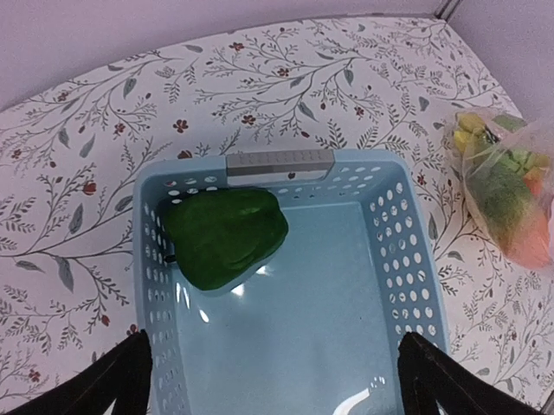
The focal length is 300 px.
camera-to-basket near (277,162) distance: 20 cm
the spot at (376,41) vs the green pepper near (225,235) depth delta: 21 cm
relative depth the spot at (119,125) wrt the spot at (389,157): 7 cm
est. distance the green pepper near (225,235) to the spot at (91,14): 31 cm
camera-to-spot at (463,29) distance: 50 cm
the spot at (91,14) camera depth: 25 cm
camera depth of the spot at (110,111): 29 cm
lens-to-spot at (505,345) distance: 27 cm
